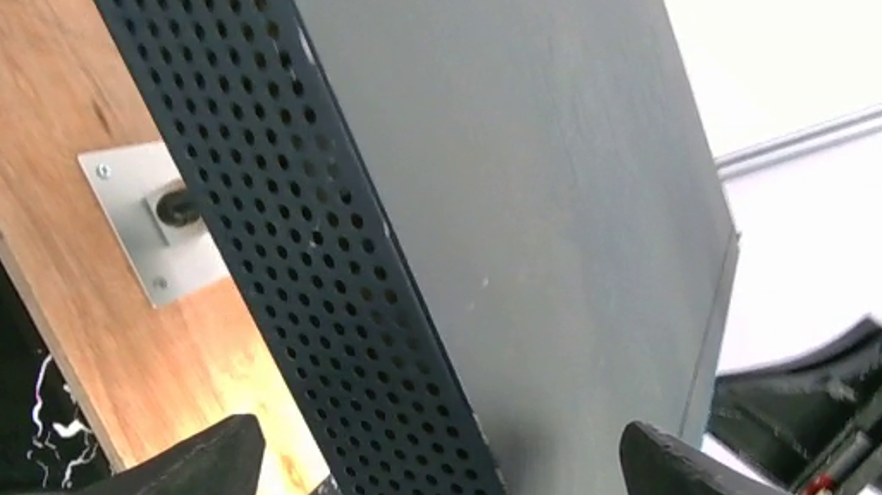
> How much do the fingers need to go left or right to get in line with the small metal bracket located at 177,260?
Left by 0.180 m.
> How far in front of the end effector tip, along its axis, is the small metal bracket located at 177,260?
0.248 m.
